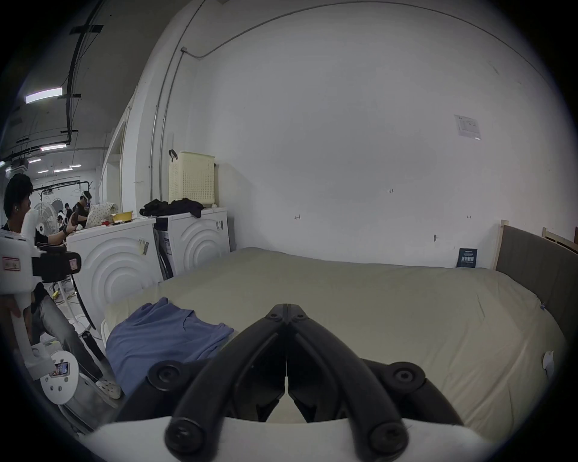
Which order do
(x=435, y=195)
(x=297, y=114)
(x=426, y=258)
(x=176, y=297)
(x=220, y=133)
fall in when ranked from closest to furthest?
(x=176, y=297) < (x=435, y=195) < (x=426, y=258) < (x=297, y=114) < (x=220, y=133)

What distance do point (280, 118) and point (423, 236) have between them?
52.95 inches

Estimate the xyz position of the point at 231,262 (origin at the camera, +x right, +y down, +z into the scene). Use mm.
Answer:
(-374, 200, 1051)

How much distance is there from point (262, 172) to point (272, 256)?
0.669 metres

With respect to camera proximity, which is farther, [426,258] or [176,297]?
[426,258]

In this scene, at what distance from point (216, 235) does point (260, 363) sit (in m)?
1.340

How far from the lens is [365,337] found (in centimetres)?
41.5

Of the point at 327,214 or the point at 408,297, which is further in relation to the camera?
the point at 327,214

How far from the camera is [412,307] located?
50.5 cm

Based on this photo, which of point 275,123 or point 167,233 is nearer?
point 167,233

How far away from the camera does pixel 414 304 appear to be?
20.44 inches

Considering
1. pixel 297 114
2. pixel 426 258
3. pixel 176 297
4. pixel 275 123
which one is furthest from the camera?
pixel 275 123

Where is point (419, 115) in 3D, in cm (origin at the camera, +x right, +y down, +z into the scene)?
(86.6, -77.2, 73.7)

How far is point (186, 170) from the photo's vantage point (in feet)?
3.807

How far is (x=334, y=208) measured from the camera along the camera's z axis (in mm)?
1119

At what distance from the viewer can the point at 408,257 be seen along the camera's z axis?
948 mm

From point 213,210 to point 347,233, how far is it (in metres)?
1.001

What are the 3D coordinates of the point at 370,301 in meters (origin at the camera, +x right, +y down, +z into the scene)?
(0.322, 0.279, 0.595)

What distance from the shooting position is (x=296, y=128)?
1.130 metres

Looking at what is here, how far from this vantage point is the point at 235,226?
152.3 centimetres

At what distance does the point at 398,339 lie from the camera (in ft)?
1.225

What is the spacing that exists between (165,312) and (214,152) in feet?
4.982

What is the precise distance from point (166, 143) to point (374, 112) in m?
2.061
